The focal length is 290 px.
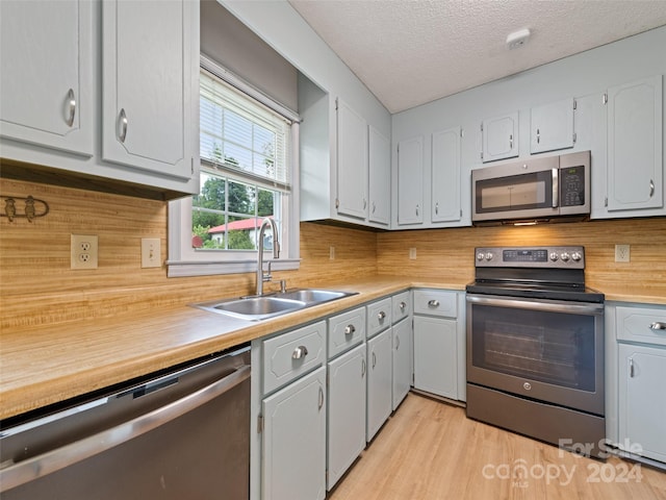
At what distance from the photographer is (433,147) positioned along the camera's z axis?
8.50 feet

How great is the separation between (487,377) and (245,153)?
7.21 ft

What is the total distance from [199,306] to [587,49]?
9.70ft

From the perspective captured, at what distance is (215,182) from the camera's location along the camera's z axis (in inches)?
63.6

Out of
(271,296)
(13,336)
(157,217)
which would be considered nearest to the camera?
(13,336)

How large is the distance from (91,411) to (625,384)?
244 centimetres

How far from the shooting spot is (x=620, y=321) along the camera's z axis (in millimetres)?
1642

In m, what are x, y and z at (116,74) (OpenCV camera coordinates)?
(-0.66, -0.54, 0.88)

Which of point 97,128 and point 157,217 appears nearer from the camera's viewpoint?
point 97,128

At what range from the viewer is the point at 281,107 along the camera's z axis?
1929mm

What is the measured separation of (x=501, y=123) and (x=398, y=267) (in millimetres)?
1558

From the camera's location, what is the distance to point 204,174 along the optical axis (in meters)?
1.54

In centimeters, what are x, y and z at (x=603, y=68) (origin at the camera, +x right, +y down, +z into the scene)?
(183, -123, 195)

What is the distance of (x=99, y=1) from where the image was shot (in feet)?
2.80

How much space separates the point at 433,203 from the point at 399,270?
816 millimetres

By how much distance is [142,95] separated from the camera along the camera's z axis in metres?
0.94

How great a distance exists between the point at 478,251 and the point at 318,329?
184cm

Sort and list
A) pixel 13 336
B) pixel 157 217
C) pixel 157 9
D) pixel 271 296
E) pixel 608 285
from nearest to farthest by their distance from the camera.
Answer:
pixel 13 336, pixel 157 9, pixel 157 217, pixel 271 296, pixel 608 285

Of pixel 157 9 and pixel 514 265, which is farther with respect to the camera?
pixel 514 265

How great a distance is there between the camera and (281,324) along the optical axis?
1.05 m

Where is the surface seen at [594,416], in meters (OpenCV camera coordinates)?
(1.52, 0.97, 1.67)

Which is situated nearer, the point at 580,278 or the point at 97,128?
the point at 97,128

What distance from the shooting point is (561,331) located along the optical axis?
5.79 feet
